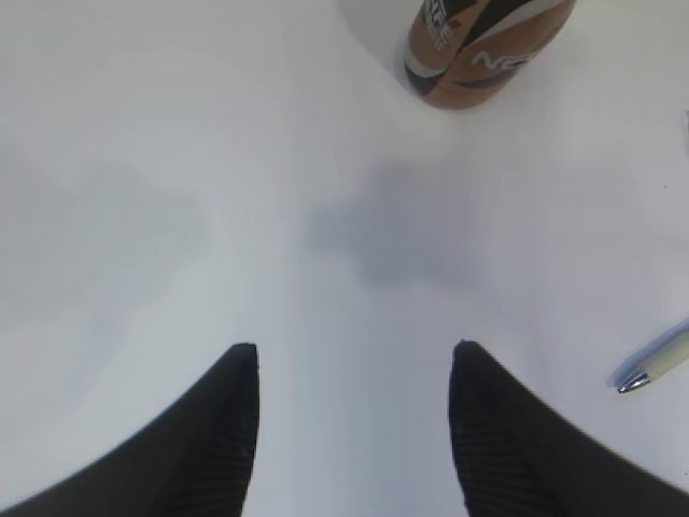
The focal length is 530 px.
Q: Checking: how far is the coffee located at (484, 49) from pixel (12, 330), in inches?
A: 9.9in
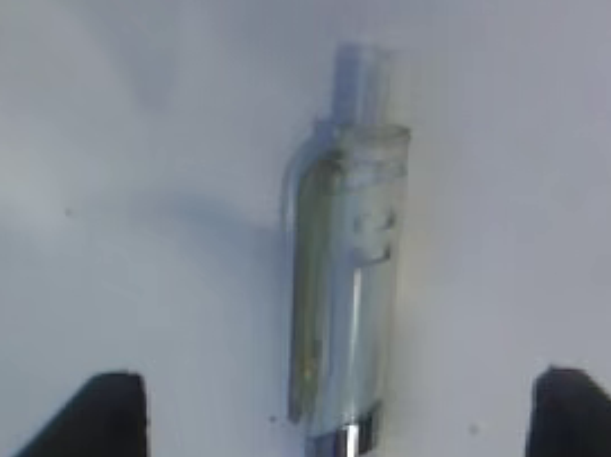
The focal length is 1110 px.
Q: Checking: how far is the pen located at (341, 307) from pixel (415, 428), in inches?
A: 1.1in
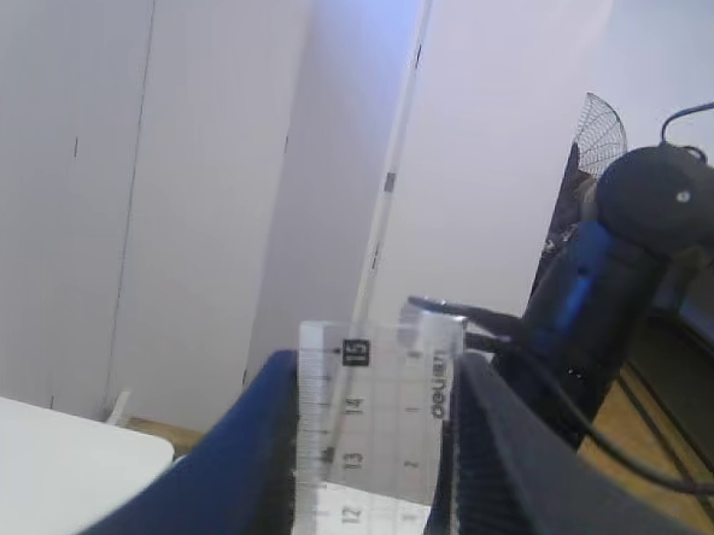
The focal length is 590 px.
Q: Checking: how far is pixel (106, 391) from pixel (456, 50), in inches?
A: 53.9in
